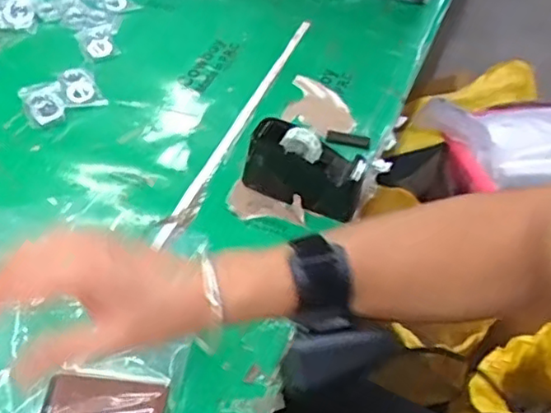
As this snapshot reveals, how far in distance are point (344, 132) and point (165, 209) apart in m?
0.216

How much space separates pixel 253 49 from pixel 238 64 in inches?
1.51

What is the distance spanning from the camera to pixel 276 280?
1.247 feet

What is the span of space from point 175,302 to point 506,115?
67.4 centimetres

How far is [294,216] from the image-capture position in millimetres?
604

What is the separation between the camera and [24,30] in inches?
29.95

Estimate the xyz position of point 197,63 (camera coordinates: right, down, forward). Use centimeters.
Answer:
(-9.3, -17.0, 74.2)

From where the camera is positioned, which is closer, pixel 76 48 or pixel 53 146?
pixel 53 146

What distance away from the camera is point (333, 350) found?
381 mm

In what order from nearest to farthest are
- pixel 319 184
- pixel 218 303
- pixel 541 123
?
pixel 218 303 < pixel 319 184 < pixel 541 123

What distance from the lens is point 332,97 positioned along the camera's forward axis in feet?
2.341

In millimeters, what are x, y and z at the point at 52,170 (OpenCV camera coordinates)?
(-225, -36, 618)

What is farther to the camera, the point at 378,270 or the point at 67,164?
the point at 67,164

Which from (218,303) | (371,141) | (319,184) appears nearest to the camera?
(218,303)

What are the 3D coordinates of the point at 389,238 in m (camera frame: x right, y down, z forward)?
(0.071, 0.021, 0.399)

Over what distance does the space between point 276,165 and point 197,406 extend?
0.232 meters

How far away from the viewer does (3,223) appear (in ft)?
1.640

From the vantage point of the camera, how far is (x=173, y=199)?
616 millimetres

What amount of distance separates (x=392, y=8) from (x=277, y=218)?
0.407 meters

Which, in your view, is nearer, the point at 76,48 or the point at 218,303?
the point at 218,303

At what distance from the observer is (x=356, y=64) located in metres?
0.757

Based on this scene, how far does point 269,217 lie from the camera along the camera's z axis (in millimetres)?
603
